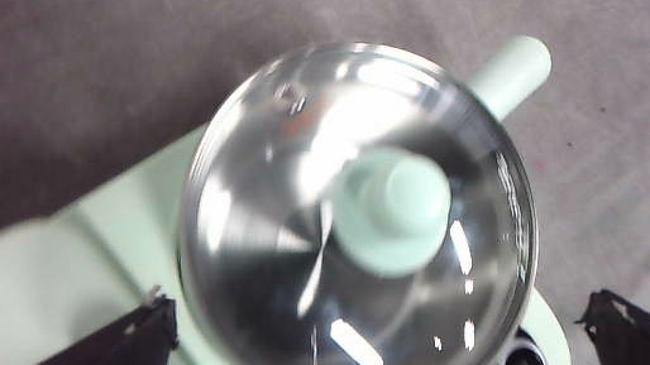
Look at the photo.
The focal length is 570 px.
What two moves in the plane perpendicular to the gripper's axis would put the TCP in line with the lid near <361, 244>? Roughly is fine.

Left: 1 cm, down: 3 cm.

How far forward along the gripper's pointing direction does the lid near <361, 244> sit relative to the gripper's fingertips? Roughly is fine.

About 9 cm.

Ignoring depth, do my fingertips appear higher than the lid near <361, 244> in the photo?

No.

